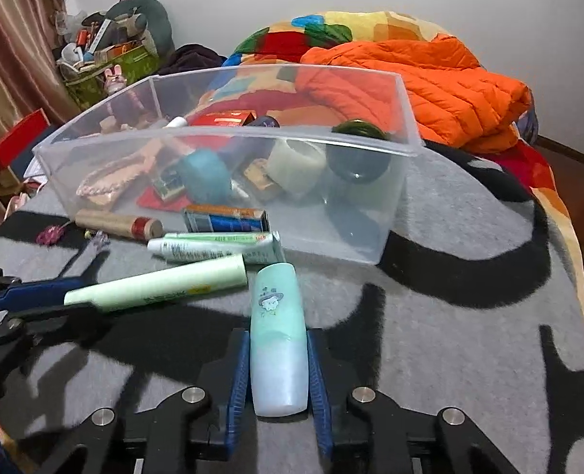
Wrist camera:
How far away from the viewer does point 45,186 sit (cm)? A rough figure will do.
Approximately 27 cm.

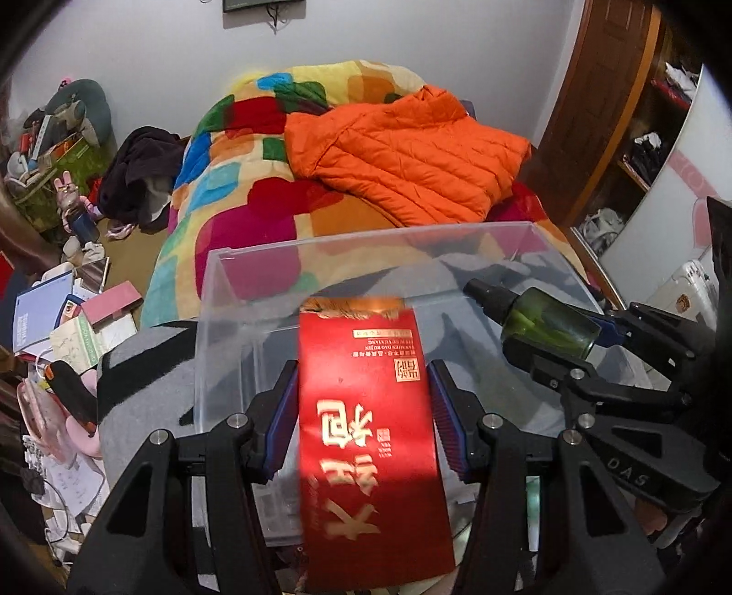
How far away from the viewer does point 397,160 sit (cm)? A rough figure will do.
Approximately 44 cm.

